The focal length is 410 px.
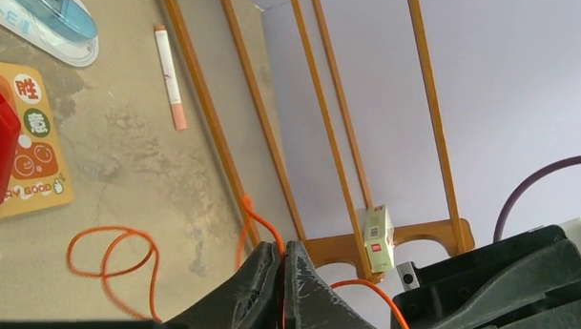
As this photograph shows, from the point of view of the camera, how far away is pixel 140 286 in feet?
1.255

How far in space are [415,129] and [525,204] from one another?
0.237 metres

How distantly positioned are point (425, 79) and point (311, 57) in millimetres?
148

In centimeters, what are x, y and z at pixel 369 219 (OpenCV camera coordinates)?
(12.6, 8.8, 64.5)

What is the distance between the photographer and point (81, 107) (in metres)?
0.361

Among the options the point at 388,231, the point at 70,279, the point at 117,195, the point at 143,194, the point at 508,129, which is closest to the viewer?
the point at 70,279

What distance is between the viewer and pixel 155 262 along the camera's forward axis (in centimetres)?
40.8

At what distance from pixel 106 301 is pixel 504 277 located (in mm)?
303

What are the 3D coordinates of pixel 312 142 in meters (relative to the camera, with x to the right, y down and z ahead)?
(0.044, -0.043, 0.817)

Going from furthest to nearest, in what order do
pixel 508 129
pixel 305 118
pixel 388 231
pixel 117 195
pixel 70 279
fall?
1. pixel 305 118
2. pixel 508 129
3. pixel 388 231
4. pixel 117 195
5. pixel 70 279

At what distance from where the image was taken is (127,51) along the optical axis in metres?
0.435

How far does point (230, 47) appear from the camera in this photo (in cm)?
65.6

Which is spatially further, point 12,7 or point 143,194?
point 143,194

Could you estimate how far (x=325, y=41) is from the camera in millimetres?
624

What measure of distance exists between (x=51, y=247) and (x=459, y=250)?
533mm

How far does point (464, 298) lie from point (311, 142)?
2.003 ft

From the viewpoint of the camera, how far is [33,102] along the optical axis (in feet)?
1.011

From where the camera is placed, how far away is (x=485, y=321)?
18.5cm

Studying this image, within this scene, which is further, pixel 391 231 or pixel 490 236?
pixel 490 236

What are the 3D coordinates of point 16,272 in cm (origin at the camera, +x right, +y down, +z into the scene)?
(-18.5, 7.3, 27.8)

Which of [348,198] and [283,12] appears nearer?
[348,198]

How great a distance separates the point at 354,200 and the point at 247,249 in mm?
208

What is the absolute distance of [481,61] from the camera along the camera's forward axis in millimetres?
741
